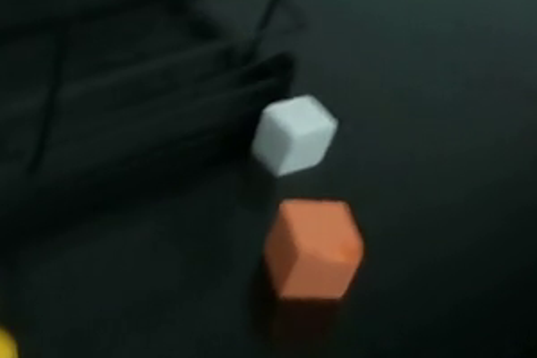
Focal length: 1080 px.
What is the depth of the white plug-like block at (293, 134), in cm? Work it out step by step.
Physical size ≈ 5.0 cm
Endpoints: (263, 165), (323, 105)
Apparent size = √((323 - 263)² + (165 - 105)²) = 85 px
Distance = focal length · physical size / apparent size = 1080 · 5.0 / 85 = 63.5 cm
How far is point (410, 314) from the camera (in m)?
0.572
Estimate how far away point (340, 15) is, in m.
0.803
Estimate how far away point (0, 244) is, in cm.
52.7
